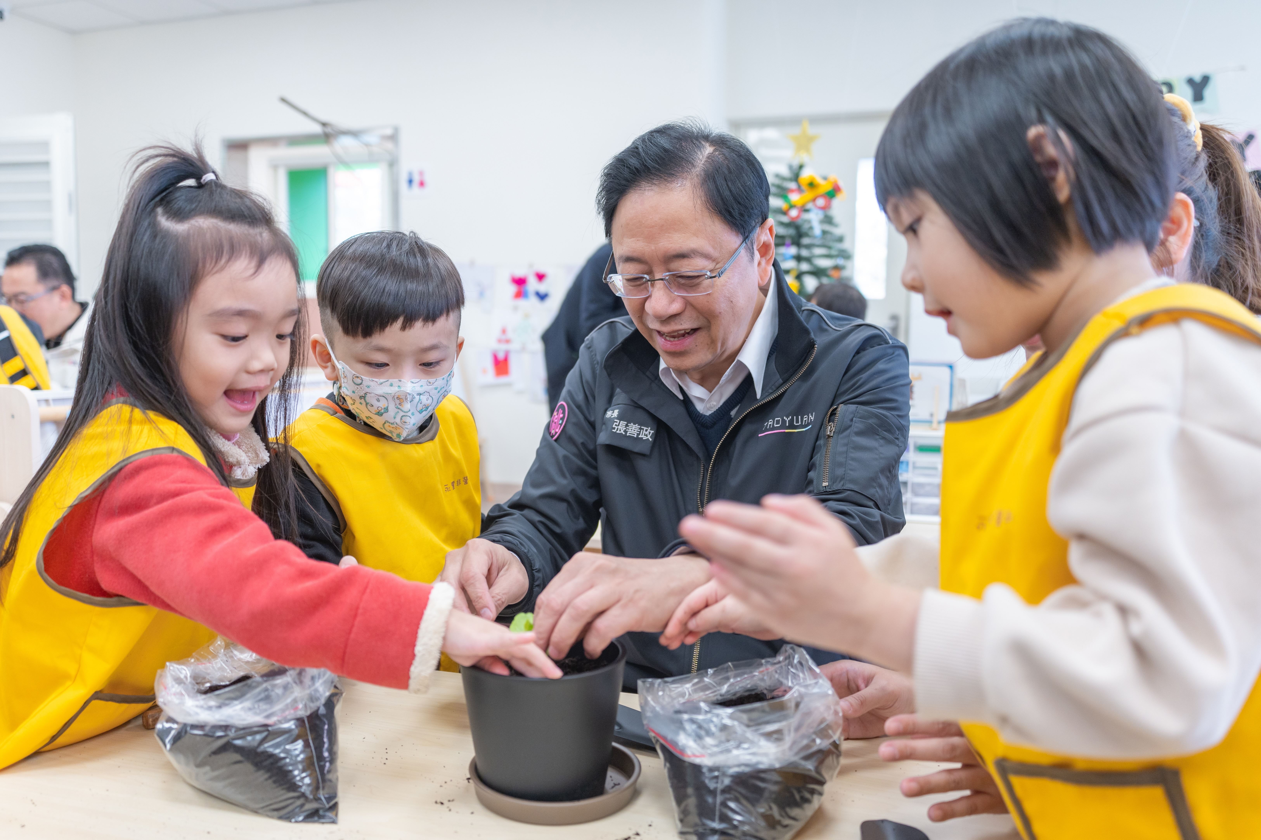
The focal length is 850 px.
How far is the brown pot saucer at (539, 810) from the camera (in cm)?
78.7
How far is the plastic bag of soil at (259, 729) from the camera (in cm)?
80.0
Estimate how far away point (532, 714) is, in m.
0.772
